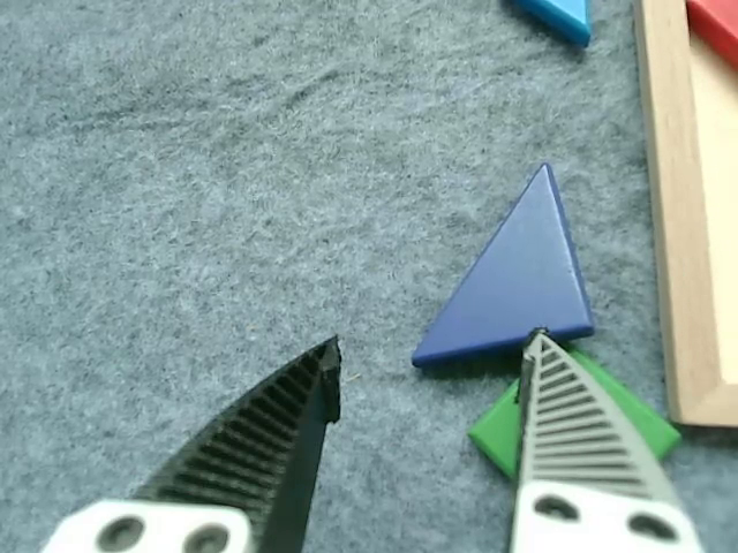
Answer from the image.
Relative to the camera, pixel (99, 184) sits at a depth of 0.186 metres.
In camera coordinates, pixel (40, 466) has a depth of 0.170 metres.
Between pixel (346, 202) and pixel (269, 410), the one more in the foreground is pixel (269, 410).
